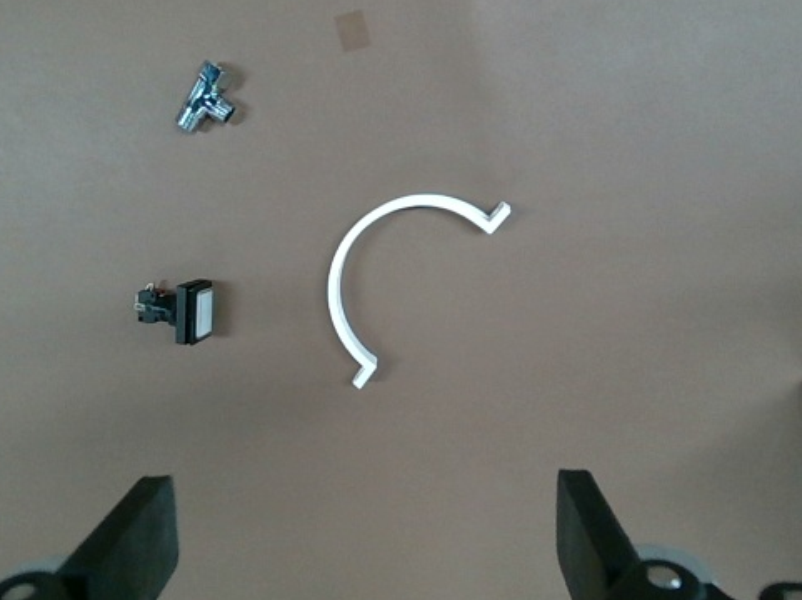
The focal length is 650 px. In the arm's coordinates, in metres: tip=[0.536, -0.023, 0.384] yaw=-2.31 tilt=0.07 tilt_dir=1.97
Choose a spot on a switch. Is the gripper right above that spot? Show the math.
Switch: pixel (194, 312)
Where the gripper would land: (412, 246)
Offset right in the picture ≈ -0.179 m
Offset up in the picture ≈ -0.048 m
Picture right, in the arm's axes = (cos(yaw), sin(yaw)) = (cos(-2.31), sin(-2.31)) = (-0.674, -0.739)
Picture up, in the arm's axes = (-sin(yaw), cos(yaw)) = (0.739, -0.674)
Move = offset right × picture right + offset up × picture up = -0.179 × (-0.674, -0.739) + (-0.048) × (0.739, -0.674) = (0.085, 0.165) m
Goal = tip + move = (0.536, -0.023) + (0.085, 0.165) = (0.621, 0.142) m
Length of the move = √(0.085² + 0.165²) = 0.186 m
Lined up (within 0.02 m)? 0.186 ≥ 0.02, so no
